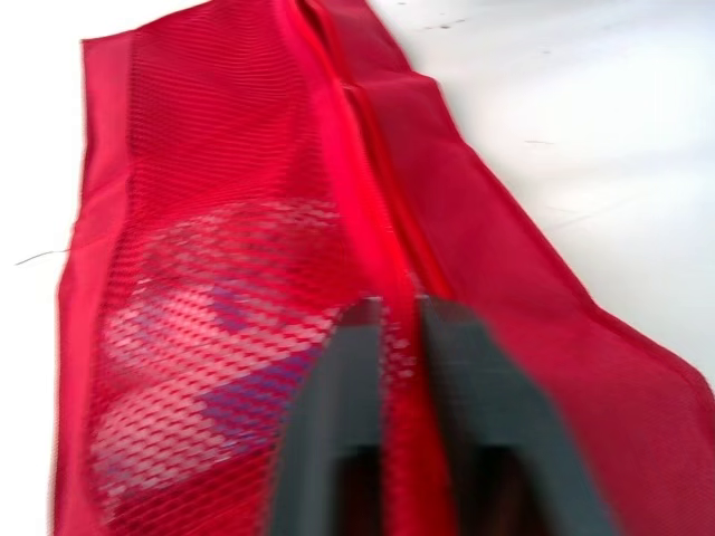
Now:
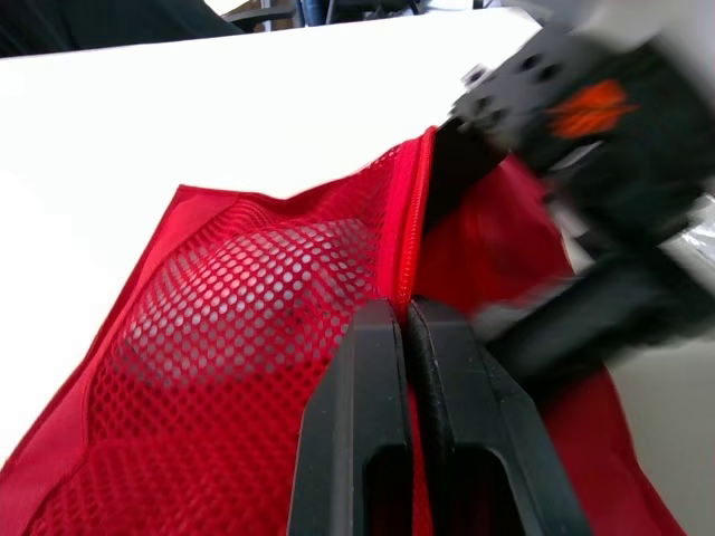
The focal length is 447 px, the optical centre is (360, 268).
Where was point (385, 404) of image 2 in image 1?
on the gripper
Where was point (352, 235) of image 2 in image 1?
moved
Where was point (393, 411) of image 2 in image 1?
on the gripper
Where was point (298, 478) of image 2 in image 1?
on the gripper
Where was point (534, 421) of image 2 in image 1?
on the gripper
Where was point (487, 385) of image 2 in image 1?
on the gripper
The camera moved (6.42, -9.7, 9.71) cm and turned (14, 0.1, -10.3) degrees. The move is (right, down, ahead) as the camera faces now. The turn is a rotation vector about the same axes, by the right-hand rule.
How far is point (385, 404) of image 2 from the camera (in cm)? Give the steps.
Match in image 1: it moves with the camera, so can't triangulate
Depth ≈ 6.2 cm
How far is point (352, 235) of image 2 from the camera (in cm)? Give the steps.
Match in image 1: it moved, so can't triangulate
Depth ≈ 13.7 cm
